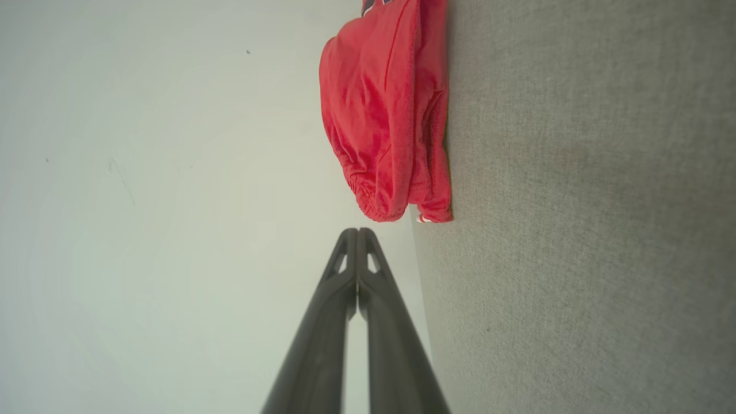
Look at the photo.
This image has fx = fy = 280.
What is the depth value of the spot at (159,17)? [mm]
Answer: 409 mm
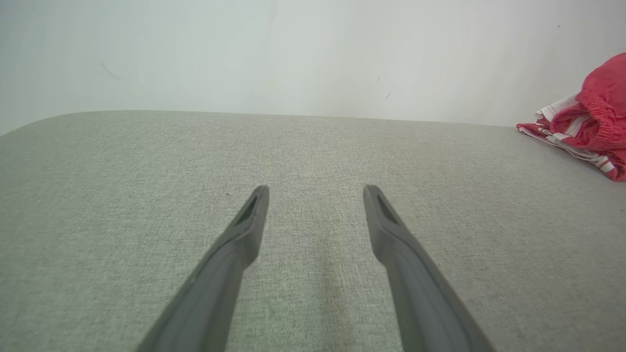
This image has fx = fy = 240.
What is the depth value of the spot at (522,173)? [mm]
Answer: 251 mm
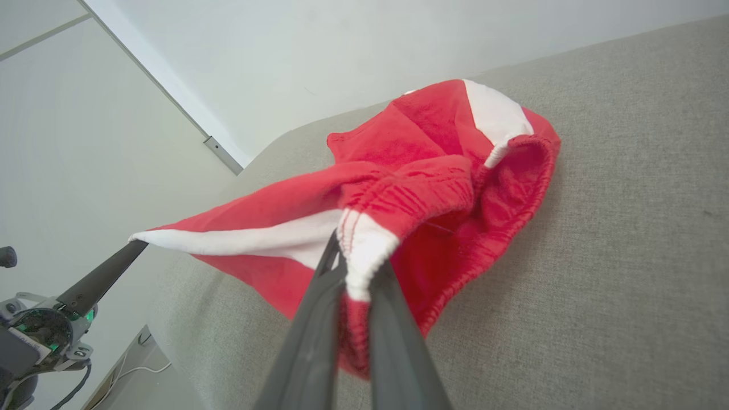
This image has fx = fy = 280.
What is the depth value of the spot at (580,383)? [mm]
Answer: 111 mm
